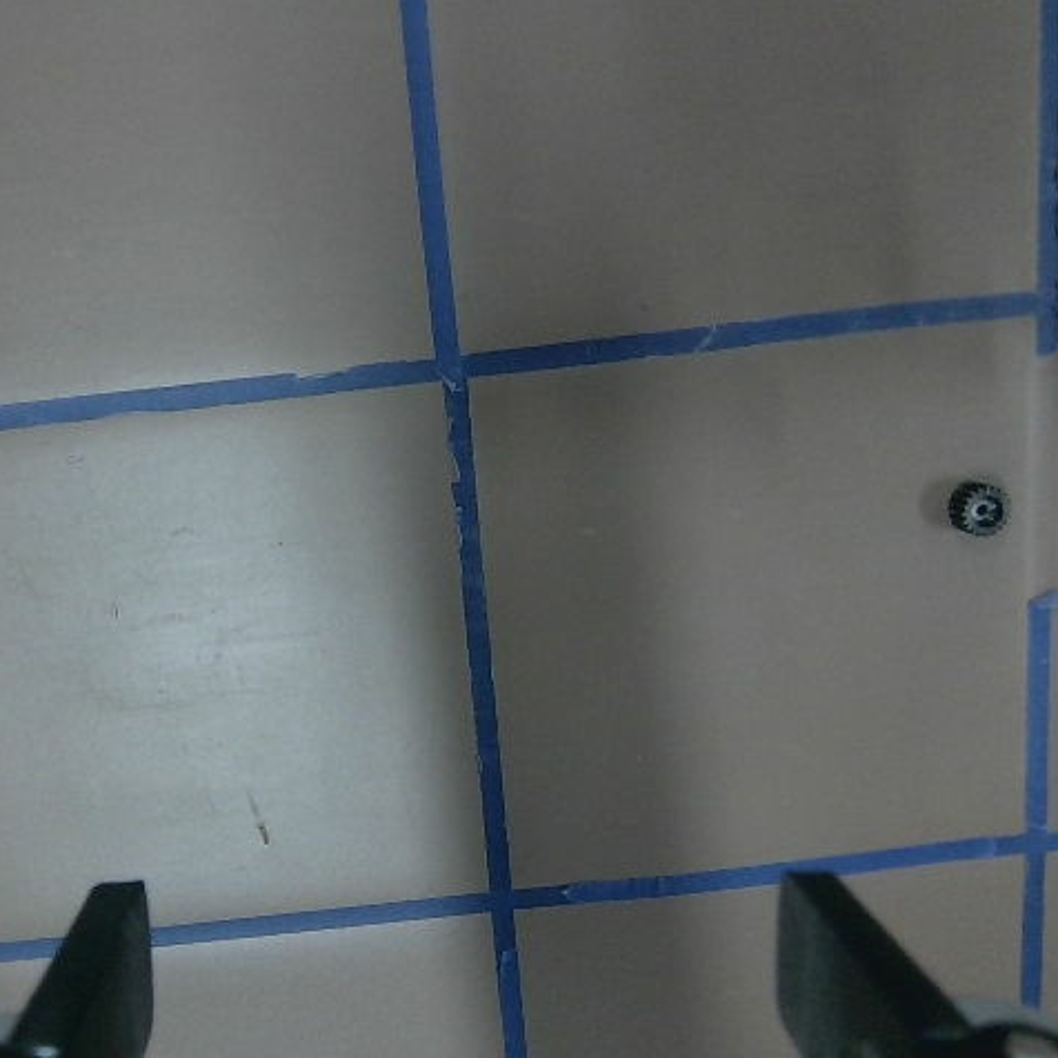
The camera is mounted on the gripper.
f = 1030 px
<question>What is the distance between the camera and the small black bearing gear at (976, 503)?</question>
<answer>approx. 42 centimetres</answer>
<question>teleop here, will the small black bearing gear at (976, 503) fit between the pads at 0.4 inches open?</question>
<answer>no</answer>
